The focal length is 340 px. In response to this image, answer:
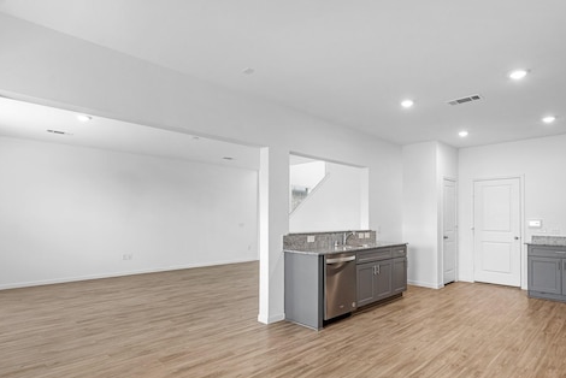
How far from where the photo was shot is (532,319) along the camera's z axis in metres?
4.01

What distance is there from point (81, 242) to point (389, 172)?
6.58 m

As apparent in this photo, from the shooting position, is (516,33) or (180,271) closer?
(516,33)

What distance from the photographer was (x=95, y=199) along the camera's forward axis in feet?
26.3

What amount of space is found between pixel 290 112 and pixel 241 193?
19.8 ft

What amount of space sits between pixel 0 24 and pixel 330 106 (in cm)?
320

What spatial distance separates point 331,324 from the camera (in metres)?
4.20

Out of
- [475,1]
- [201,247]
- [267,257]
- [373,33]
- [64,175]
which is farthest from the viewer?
[201,247]

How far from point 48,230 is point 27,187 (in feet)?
2.99

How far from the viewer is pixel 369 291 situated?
4751 millimetres

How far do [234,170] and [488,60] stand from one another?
8092 mm

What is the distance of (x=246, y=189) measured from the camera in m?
10.6

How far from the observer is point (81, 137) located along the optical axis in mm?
7087

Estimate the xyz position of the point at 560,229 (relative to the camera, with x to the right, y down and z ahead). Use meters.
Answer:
(4.83, 0.70, 5.35)

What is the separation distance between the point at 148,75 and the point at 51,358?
115 inches

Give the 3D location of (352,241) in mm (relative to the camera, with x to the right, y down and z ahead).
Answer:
(1172, 880, 5526)

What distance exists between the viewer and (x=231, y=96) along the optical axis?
4151 mm

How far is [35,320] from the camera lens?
4.80m

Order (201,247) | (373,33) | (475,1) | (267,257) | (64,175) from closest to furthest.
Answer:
(475,1), (373,33), (267,257), (64,175), (201,247)

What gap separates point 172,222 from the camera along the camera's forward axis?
9064 mm

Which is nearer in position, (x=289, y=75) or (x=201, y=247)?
(x=289, y=75)

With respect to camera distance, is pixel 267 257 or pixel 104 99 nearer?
pixel 104 99

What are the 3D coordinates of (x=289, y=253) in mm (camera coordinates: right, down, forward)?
(107, 851, 4431)
